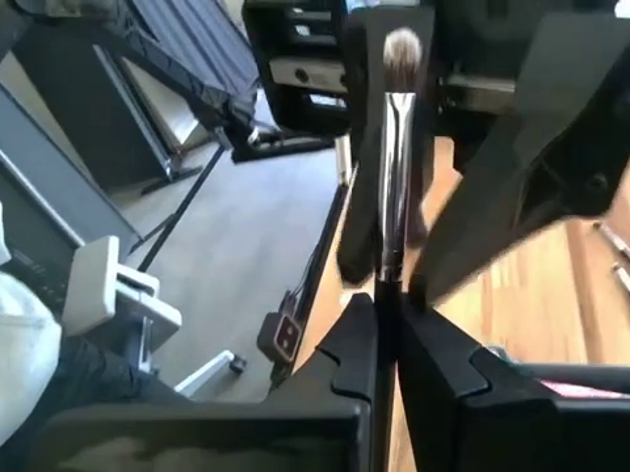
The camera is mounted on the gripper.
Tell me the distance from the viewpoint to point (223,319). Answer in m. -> 1.80
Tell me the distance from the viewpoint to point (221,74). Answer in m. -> 3.06
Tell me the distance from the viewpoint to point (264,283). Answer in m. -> 1.87
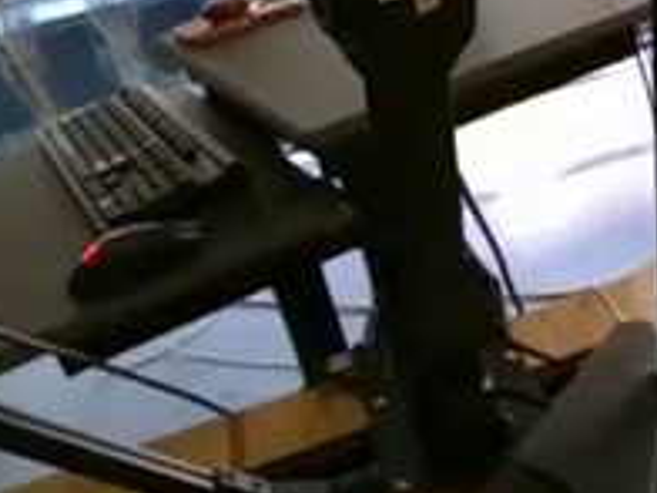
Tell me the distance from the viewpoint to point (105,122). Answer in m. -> 1.44
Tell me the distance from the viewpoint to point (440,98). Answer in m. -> 0.60
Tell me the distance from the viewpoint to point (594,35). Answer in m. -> 1.15
